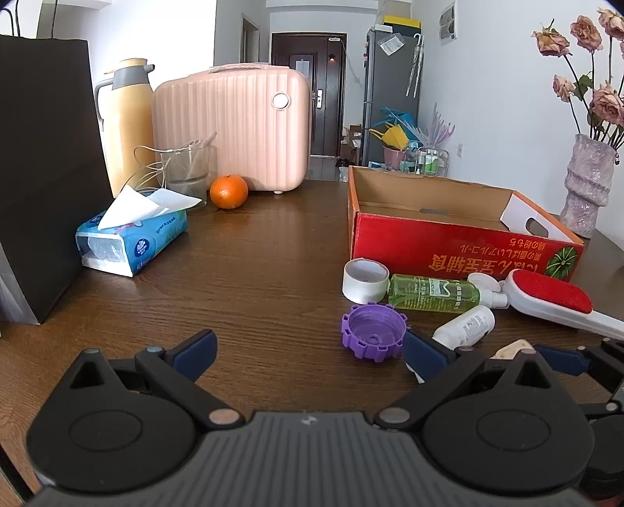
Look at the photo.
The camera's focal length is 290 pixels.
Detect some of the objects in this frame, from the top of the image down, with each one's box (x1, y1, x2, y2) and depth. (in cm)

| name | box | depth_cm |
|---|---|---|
| pink suitcase | [152, 64, 312, 193] | 45.3 |
| glass cup | [160, 136, 214, 207] | 45.3 |
| red cardboard box | [349, 166, 585, 280] | 27.4 |
| orange fruit | [209, 175, 248, 209] | 44.9 |
| blue tissue pack | [76, 210, 188, 277] | 27.5 |
| white tape roll | [342, 259, 390, 304] | 28.9 |
| green bottle | [388, 275, 508, 314] | 24.9 |
| purple plastic gear | [341, 303, 408, 363] | 22.9 |
| white bottle | [433, 305, 495, 350] | 20.3 |

